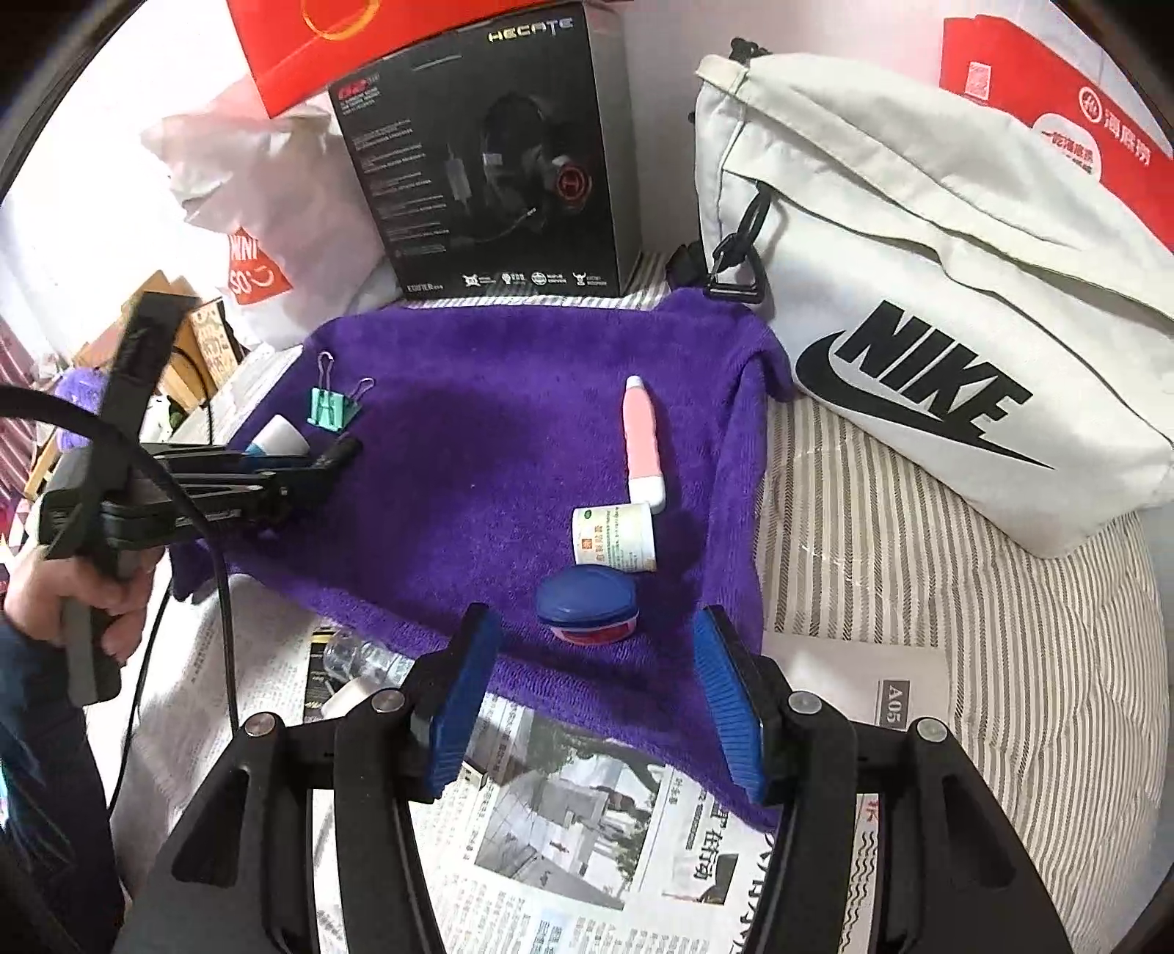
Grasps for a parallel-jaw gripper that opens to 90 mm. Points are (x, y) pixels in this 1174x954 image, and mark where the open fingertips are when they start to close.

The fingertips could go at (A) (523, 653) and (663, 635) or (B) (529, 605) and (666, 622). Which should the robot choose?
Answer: B

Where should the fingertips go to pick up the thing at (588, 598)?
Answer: [[525, 621], [664, 615]]

